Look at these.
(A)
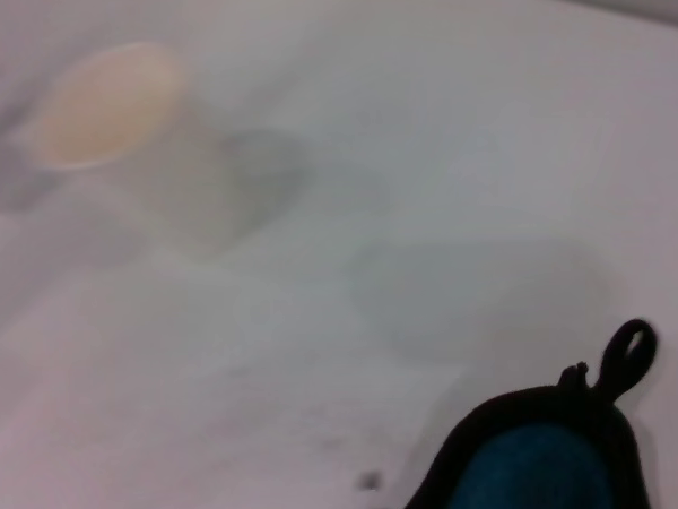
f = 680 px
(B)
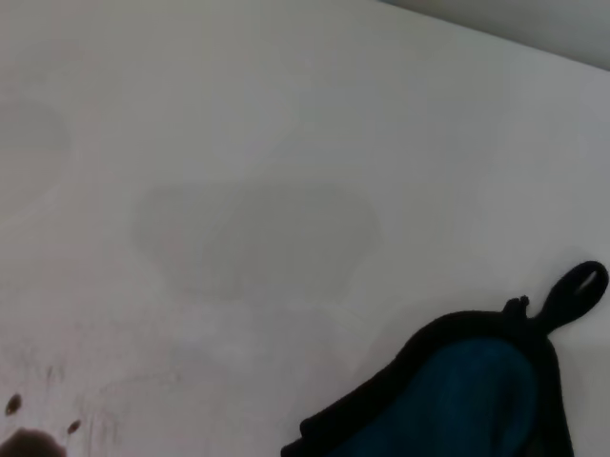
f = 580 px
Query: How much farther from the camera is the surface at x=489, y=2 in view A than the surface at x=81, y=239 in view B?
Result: 0.123 meters
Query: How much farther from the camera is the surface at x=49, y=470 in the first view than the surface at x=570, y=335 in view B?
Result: 0.061 meters
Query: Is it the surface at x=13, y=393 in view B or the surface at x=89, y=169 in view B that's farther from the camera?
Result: the surface at x=89, y=169 in view B
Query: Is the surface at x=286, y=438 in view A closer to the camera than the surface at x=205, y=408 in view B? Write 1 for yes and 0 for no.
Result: 0
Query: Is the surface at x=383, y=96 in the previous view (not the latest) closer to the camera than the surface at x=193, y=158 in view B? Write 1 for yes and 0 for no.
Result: 0
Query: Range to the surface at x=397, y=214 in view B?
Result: 0.272 meters
